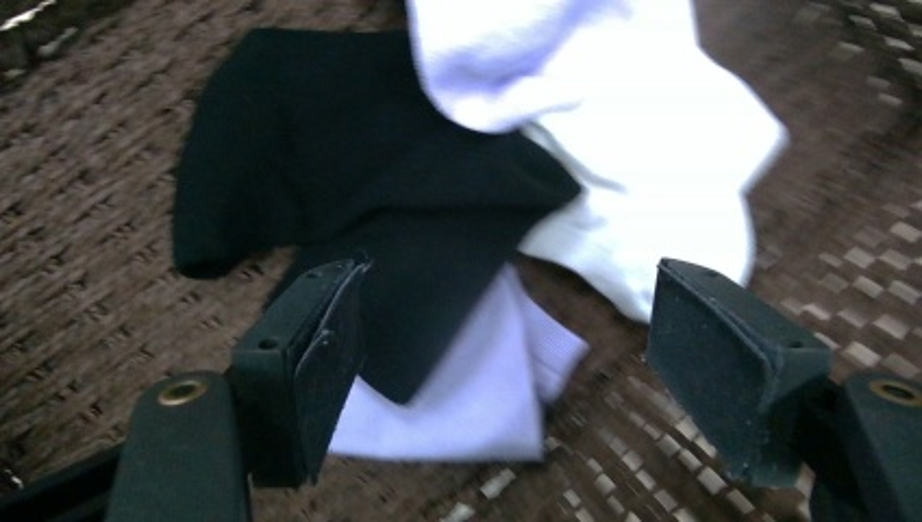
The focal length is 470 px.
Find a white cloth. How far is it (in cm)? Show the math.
Pixel: (468, 418)
Edge pixels: (397, 458), (566, 329)
Apparent size = √((566 - 397)² + (458 - 329)²) = 213 px
Physical size ≈ 8.2 cm
Depth = focal length × physical size / apparent size = 470 × 8.2 / 213 = 18.1 cm
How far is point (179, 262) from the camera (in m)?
0.177
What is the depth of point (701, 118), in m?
0.189
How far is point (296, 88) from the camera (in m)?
0.180
